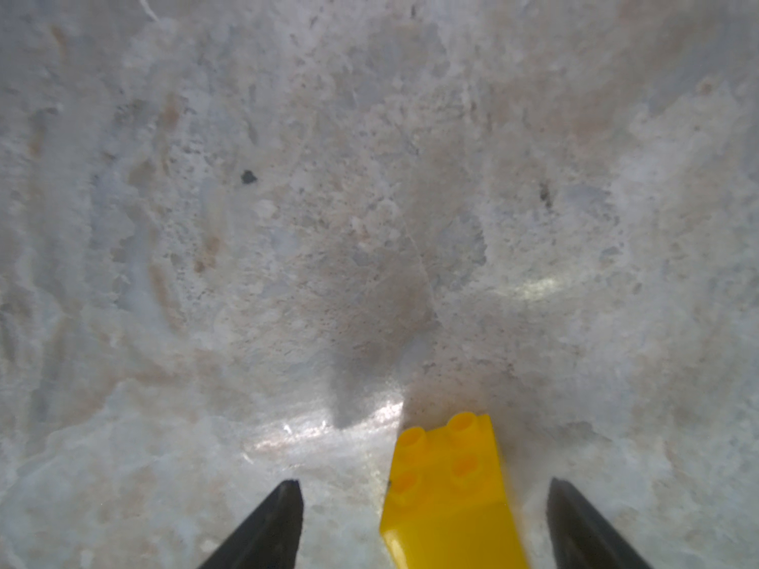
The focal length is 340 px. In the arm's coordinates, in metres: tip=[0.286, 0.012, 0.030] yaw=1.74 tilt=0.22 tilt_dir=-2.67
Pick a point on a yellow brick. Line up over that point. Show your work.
Yellow brick: pixel (453, 507)
Where the gripper would land: (420, 499)
Offset right in the image ≈ 0.008 m
Offset up in the image ≈ 0.011 m (measured in the arm's xy plane; from this camera angle, the point appears below the landing spot)
Image right, in the arm's axes = (cos(yaw), sin(yaw)) = (cos(1.74), sin(1.74)) = (-0.168, 0.986)
Image up, in the arm's axes = (-sin(yaw), cos(yaw)) = (-0.986, -0.168)
Move = offset right × image right + offset up × image up = 0.008 × (-0.168, 0.986) + 0.011 × (-0.986, -0.168) = (-0.012, 0.006) m
Target = tip + move = (0.286, 0.012) + (-0.012, 0.006) = (0.274, 0.018) m
Length of the move = √((-0.012)² + 0.006²) = 0.013 m
Lined up before moving (within 0.02 m)? 0.013 < 0.02, so yes
